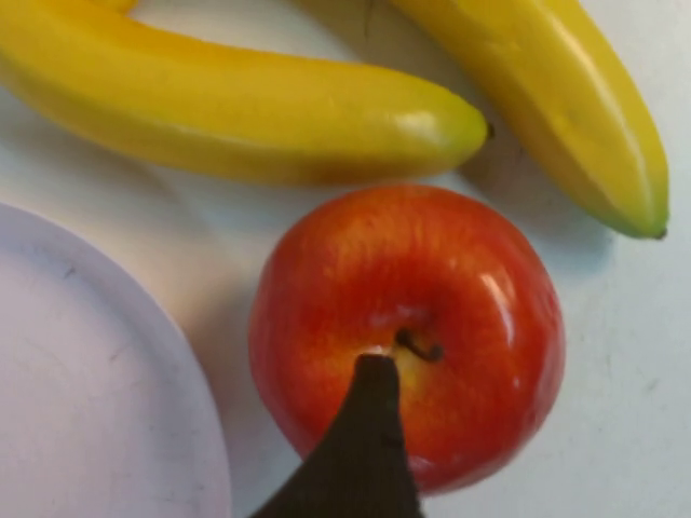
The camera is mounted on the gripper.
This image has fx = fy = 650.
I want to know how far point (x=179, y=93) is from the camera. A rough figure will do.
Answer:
18 centimeters
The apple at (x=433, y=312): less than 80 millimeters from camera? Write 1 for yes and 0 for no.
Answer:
0
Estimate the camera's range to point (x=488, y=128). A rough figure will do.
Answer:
20 centimeters
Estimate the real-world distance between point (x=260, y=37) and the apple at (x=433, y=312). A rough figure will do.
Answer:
12 centimeters
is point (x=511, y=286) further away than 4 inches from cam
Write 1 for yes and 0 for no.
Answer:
1
